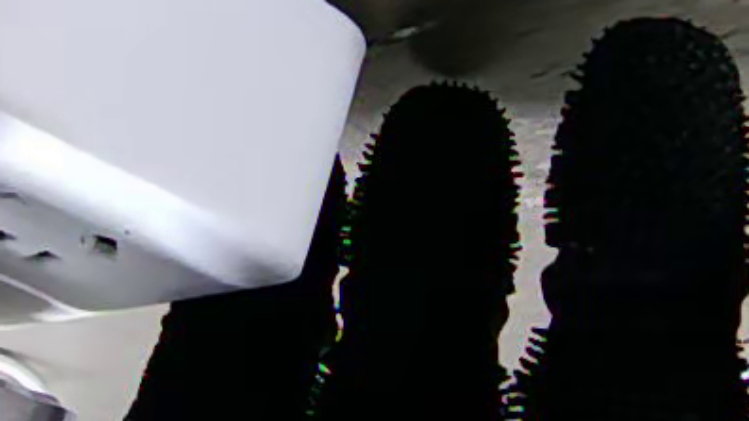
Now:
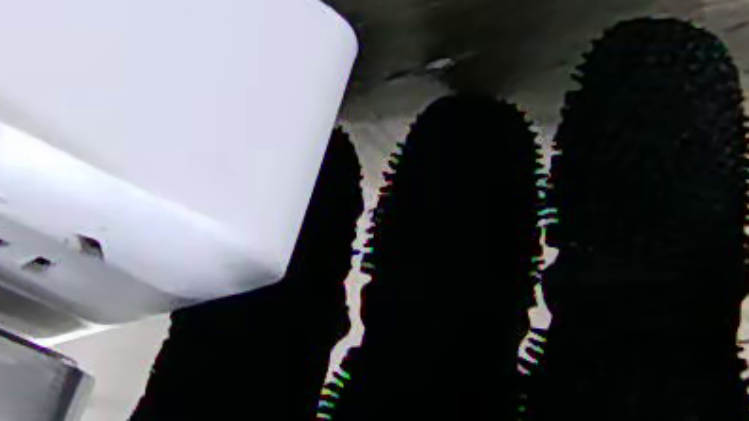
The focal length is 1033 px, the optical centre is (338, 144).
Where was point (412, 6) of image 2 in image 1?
out of view
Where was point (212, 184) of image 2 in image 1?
moved
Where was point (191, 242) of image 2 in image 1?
moved
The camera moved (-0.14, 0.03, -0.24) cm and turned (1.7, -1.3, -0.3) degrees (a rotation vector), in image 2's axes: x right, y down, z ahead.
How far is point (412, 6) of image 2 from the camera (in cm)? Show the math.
In image 1: out of view, so can't triangulate
Depth by eye ≈ 10.8 cm
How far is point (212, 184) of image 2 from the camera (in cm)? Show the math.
In image 1: it moved, so can't triangulate
Depth by eye ≈ 9.0 cm
